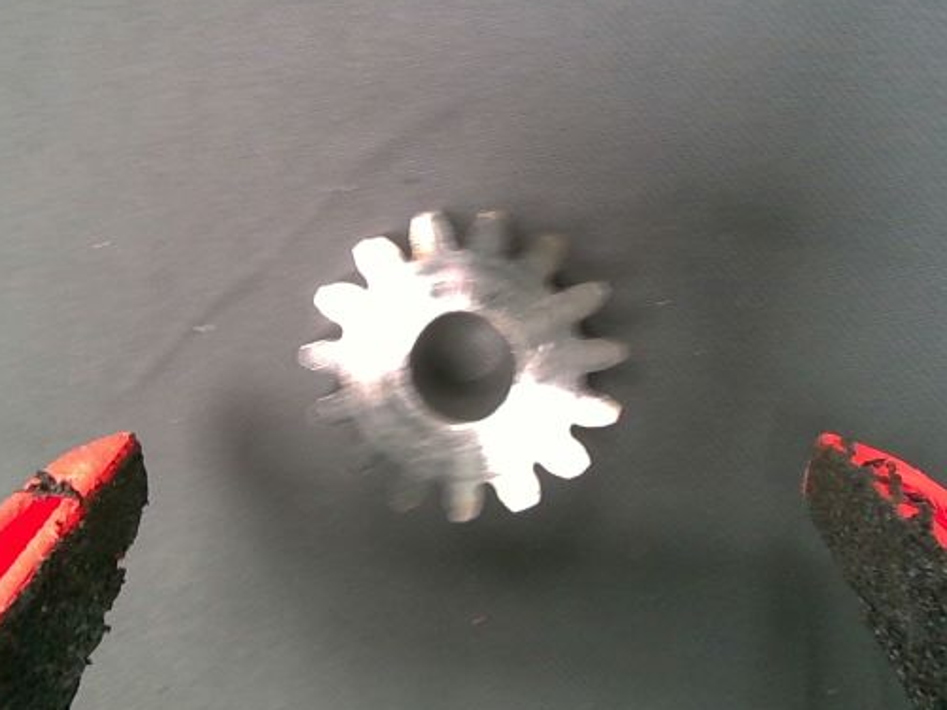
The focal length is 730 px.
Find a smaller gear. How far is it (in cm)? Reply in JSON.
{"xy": [462, 359], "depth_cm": 11.0}
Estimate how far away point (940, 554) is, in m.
0.073
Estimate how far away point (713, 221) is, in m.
0.107
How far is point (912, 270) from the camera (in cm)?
10.4
